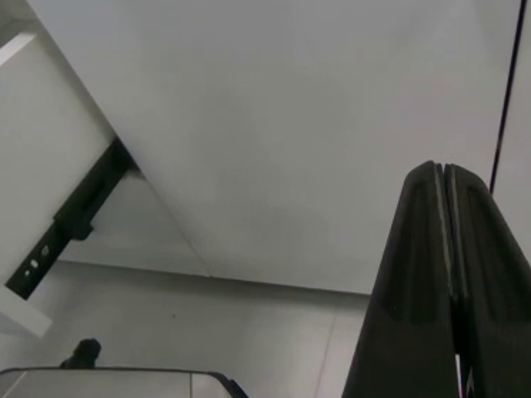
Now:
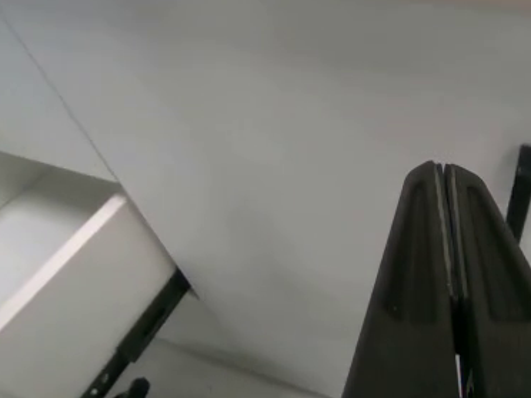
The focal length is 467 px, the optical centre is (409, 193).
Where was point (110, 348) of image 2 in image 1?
[44, 218]
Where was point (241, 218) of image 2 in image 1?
[177, 11]
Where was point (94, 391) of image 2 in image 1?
[34, 263]
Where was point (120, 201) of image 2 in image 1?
[31, 37]
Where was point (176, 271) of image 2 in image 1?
[114, 140]
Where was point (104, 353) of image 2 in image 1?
[37, 222]
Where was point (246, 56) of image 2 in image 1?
out of view
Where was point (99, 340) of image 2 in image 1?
[28, 204]
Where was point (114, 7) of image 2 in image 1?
out of view
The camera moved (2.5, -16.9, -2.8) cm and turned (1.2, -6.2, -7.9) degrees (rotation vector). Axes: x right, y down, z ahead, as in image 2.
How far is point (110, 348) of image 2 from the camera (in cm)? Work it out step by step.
In image 1: (44, 218)
Lens distortion: too large to triangulate
Estimated depth ≈ 46.7 cm
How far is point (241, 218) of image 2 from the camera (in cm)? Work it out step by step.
In image 1: (177, 11)
Lens distortion: small
With the camera's turn undone = (177, 11) rotated by (-1.2, 6.2, 7.9) degrees = (263, 4)
Parallax in y = 4 - 218 = -214 px
Pixels from centre = 4 - 193 = -189 px
Depth = (focal length × move down - pixels from centre × move ahead) / parallax = (467 × (-16.9) - (-189) × (-2.8)) / (-214) = (-7892.3 - 529.2) / (-214) = -8421.5 / (-214) = 39.4 cm
